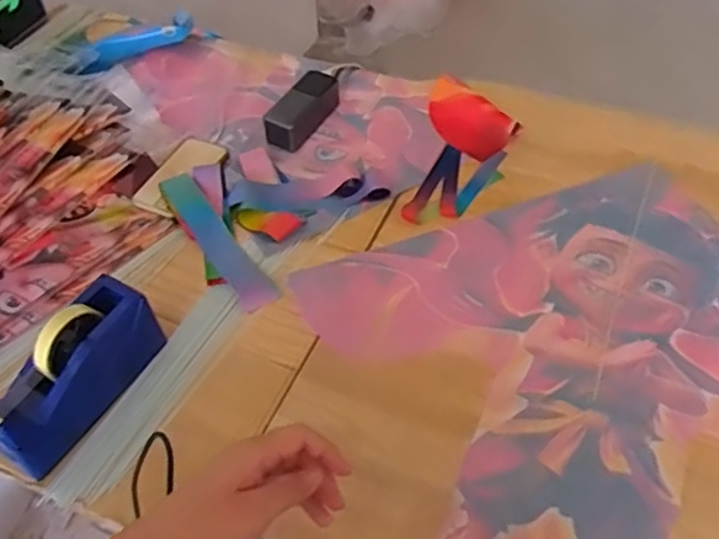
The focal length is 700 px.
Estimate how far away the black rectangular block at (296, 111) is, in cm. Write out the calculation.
Edges: (333, 75), (270, 144)
True size ≈ 14.1 cm
Size in pixels = √((333 − 270)² + (144 − 75)²) = 93 px
Distance from the camera = focal length × true size ÷ size in pixels = 700 × 14.1 ÷ 93 = 106.1 cm
